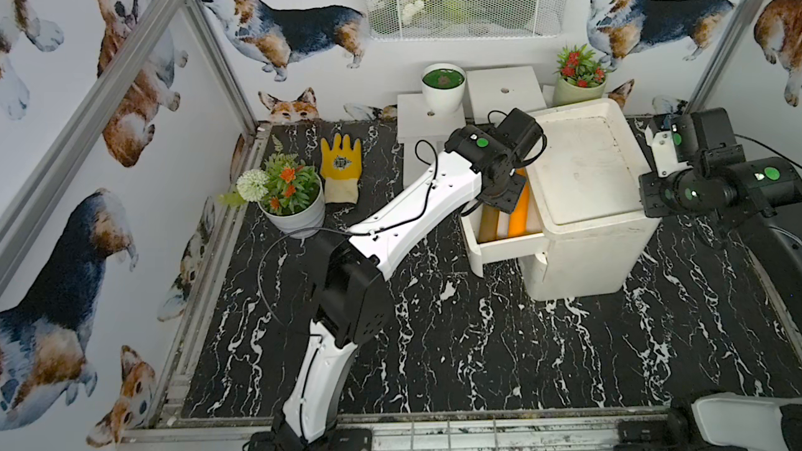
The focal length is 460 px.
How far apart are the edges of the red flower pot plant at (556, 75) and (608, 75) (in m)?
0.11
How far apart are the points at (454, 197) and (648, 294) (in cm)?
56.2
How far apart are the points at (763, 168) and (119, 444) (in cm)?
102.9
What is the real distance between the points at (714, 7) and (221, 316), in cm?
123.3
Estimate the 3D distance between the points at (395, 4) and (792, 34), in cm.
78.4
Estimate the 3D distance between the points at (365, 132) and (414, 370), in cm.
61.6
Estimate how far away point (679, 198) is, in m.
0.61
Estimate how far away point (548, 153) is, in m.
0.85
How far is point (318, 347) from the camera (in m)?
0.58
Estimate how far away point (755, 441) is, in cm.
54.8
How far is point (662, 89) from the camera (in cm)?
122.1
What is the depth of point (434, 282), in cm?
95.3
